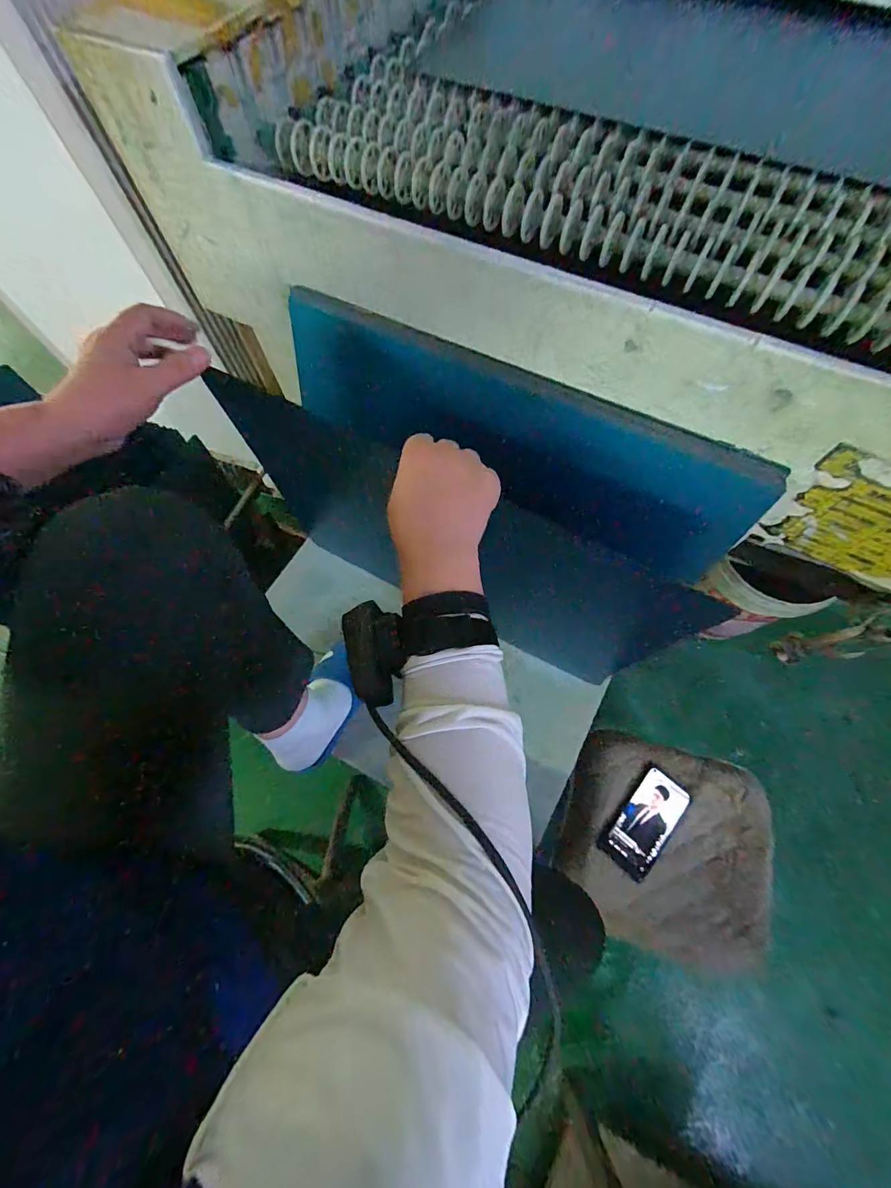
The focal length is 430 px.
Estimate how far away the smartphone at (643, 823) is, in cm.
69.7
